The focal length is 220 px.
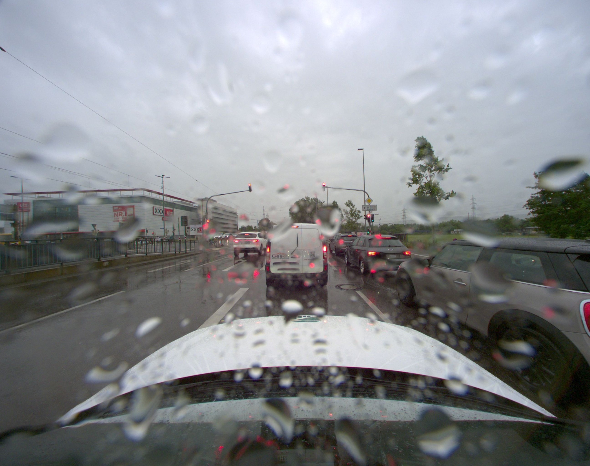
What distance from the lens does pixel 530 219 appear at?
33.5 metres

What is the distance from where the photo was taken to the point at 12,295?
6006mm

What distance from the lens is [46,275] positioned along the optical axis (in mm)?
7218

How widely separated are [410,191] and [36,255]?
24.6 meters

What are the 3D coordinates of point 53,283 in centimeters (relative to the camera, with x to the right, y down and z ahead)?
(-775, 161, 697)

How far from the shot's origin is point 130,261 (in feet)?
35.4

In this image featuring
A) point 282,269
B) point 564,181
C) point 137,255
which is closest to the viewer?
point 282,269

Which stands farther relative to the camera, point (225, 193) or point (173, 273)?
point (225, 193)

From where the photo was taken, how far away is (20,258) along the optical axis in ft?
21.8

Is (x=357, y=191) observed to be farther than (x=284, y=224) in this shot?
Yes

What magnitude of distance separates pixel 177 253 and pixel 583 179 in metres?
44.0

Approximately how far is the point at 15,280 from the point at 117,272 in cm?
282

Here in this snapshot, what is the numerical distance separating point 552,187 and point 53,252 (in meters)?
47.7

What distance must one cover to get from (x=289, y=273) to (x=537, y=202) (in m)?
40.5

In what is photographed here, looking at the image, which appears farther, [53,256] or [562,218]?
[562,218]

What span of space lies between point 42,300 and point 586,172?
4667 cm

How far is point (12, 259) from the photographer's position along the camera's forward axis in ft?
21.2

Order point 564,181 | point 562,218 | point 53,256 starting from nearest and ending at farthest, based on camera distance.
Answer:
point 53,256 < point 562,218 < point 564,181

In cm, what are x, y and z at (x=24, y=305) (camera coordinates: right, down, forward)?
(-834, 222, 670)

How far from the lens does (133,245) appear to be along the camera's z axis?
1118cm

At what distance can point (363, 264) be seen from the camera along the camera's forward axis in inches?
304

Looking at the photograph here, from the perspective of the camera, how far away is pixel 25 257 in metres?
6.82

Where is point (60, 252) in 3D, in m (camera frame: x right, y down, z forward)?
(-8.46, 0.75, 7.84)
